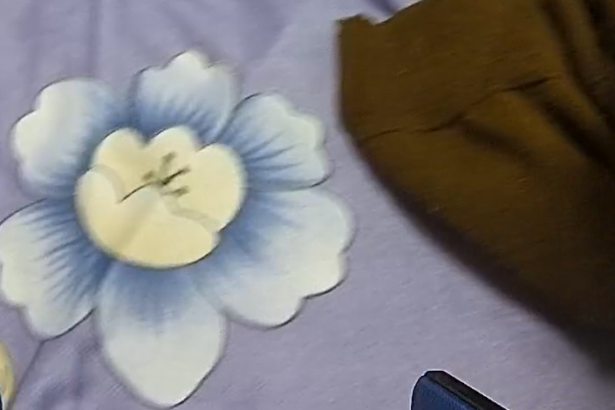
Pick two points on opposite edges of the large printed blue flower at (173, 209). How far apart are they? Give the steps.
Actual span ≈ 10.6 cm
Opposite edges: (98, 333), (238, 102)
Span in pixels = sqrt((238 - 98)^2 + (333 - 102)^2) = 270 px
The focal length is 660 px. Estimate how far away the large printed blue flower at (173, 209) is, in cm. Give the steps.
Depth = focal length * actual span / span in pixels = 660 * 10.6 / 270 = 25.9 cm
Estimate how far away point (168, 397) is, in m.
0.230
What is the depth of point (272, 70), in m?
0.266
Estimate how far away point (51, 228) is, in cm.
26.2
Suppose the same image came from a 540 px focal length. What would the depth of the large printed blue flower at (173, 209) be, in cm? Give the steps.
Depth = focal length * actual span / span in pixels = 540 * 10.6 / 270 = 21.2 cm
